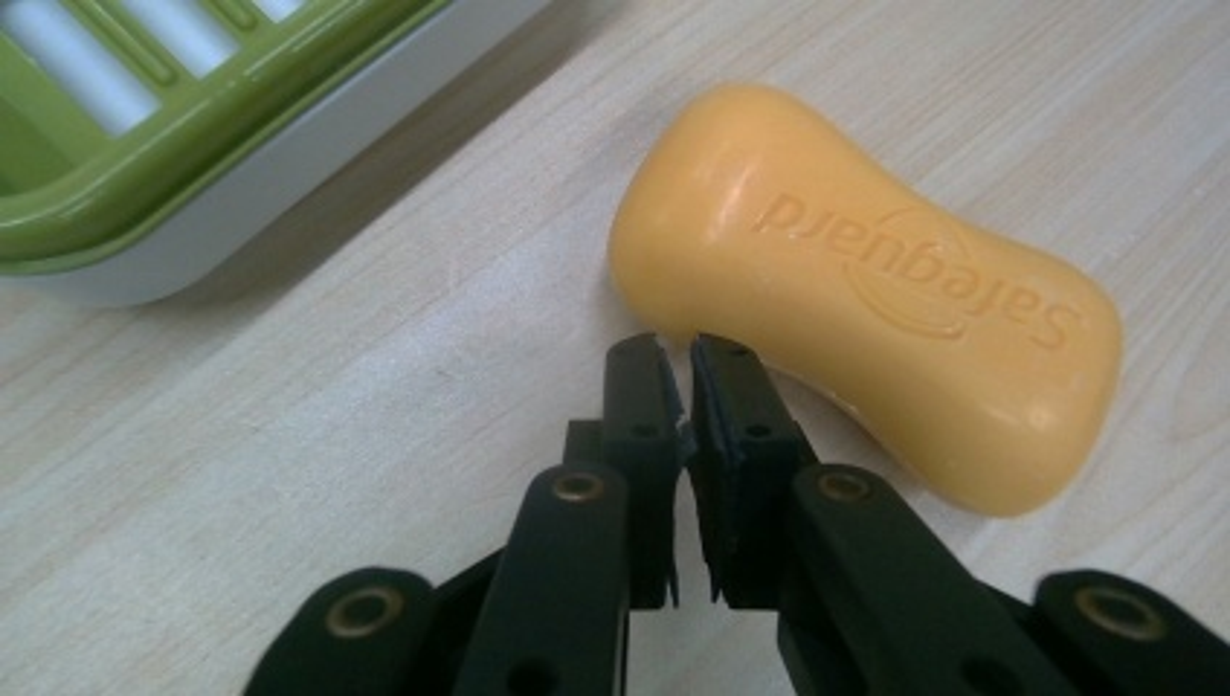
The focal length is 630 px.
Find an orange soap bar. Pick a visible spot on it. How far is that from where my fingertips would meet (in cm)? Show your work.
Where the fingertips would meet: pixel (669, 390), depth ≈ 11.4 cm
Orange soap bar: pixel (784, 253), depth ≈ 10.2 cm
Ahead = object depth - fingertip depth = 10.2 - 11.4 = -1.2 cm
Right of the fingertips ≈ 1.8 cm
Down from the fingertips ≈ -2.3 cm
Total distance = √(ahead² + right² + down²) = √((-1.2)² + 1.8² + (-2.3)²) = 3.2 cm
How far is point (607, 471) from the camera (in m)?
0.07
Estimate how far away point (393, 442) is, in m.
0.12
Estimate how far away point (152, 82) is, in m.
0.11
